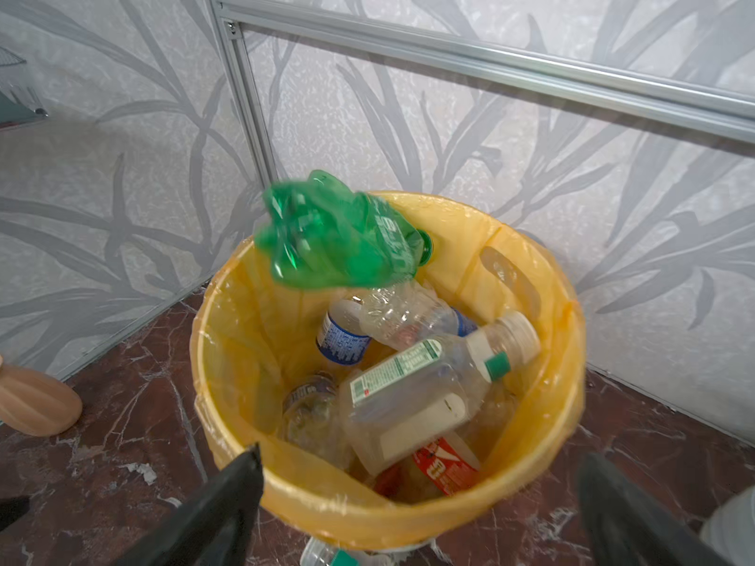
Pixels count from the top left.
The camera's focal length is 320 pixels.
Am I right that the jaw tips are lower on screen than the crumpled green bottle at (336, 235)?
yes
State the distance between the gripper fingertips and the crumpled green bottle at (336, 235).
19.2 centimeters
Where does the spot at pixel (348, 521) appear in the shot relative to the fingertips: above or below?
below
